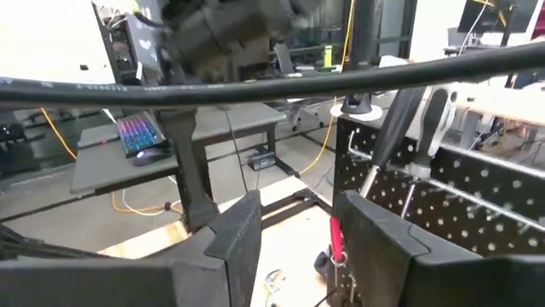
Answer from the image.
Between the point at (131,228) and the point at (524,215), which is further from where the shot was taken?
The point at (131,228)
From where this photo was taken, how far away is the point at (93,223)? Round it.
2.1 m
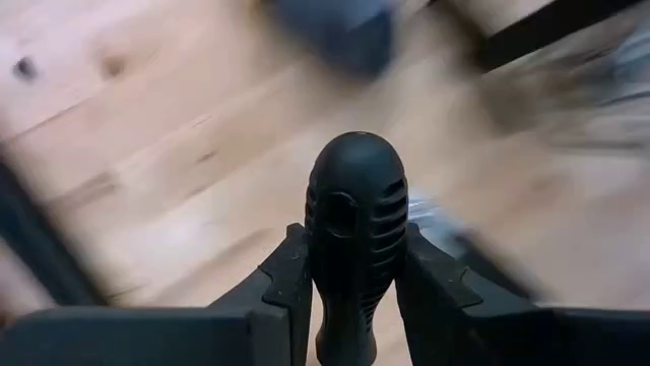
From where this photo was taken, how far away is the point at (301,215)? Round it.
0.2 m
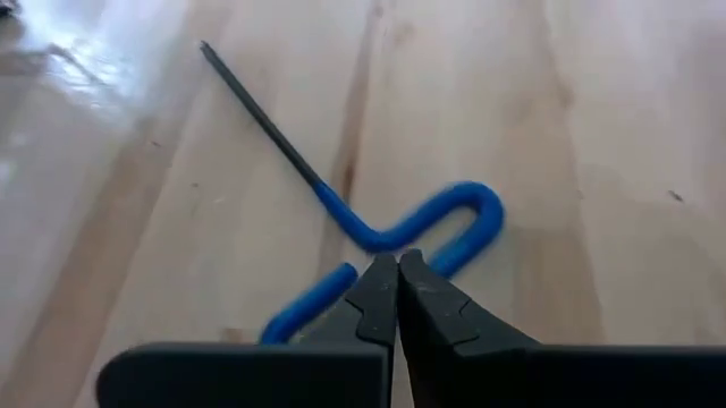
From where this photo was taken, how far away is the point at (361,92)? Round it.
0.2 m
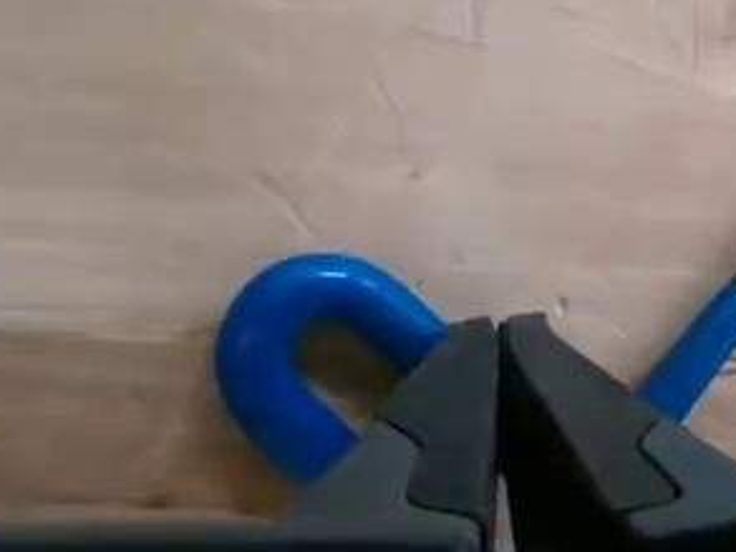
From where this photo was taken, how far away is the point at (449,142)? Round it.
0.1 m
